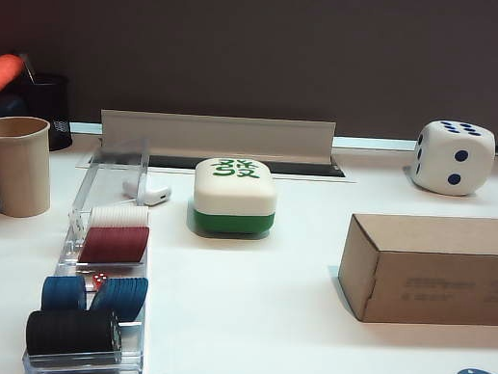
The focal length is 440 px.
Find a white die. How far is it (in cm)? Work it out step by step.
Location: (454, 151)
Edge pixels: (445, 194), (461, 123)
Size in the image = √((461 - 445)² + (194 - 123)²) = 73 px
Actual size ≈ 9.9 cm
Distance from the camera = focal length · actual size / size in the image = 440 · 9.9 / 73 = 59.7 cm
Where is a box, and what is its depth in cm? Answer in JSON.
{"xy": [411, 269], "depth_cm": 33.2}
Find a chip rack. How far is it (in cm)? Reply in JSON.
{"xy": [122, 163], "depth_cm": 62.2}
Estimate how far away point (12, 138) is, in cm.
42.5
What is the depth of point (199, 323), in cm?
34.6
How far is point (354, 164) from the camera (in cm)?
67.7
